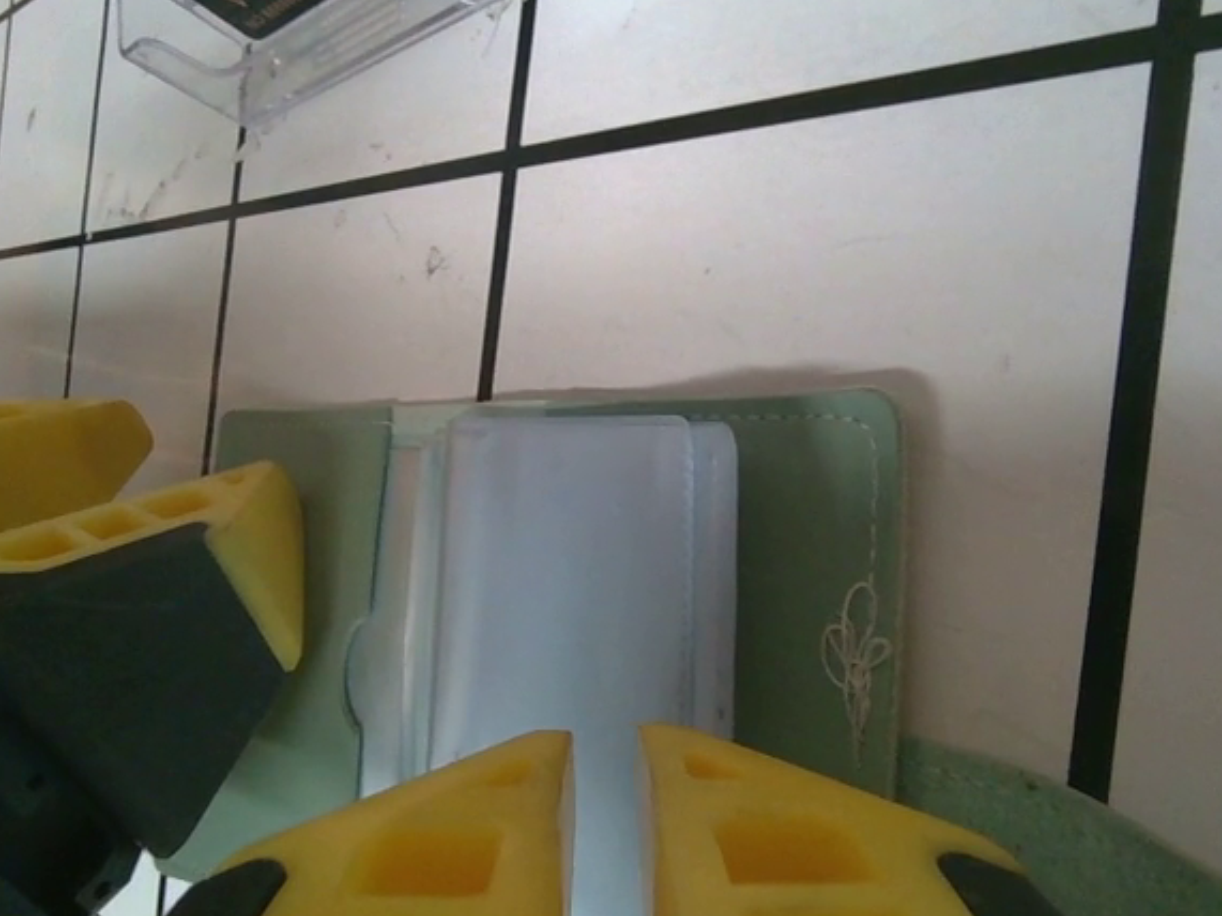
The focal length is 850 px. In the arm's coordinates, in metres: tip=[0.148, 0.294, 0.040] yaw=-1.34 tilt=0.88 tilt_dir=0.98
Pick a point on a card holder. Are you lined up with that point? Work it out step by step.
Card holder: pixel (812, 559)
Spot straight below the gripper: (736, 733)
Error right in the image: about 0.012 m
Error up in the image: about 0.023 m
Image right, in the arm's axes = (cos(yaw), sin(yaw)) = (cos(-1.34), sin(-1.34)) = (0.229, -0.973)
Image up, in the arm's axes = (-sin(yaw), cos(yaw)) = (0.973, 0.229)
Move = error right * image right + error up * image up = 0.012 * (0.229, -0.973) + 0.023 * (0.973, 0.229) = (0.025, -0.006) m
Target = tip + move = (0.148, 0.294) + (0.025, -0.006) = (0.173, 0.288) m
Distance to move = sqrt(0.025^2 + (-0.006)^2) = 0.026 m
Lined up (within 0.02 m)? 0.026 >= 0.02, so no
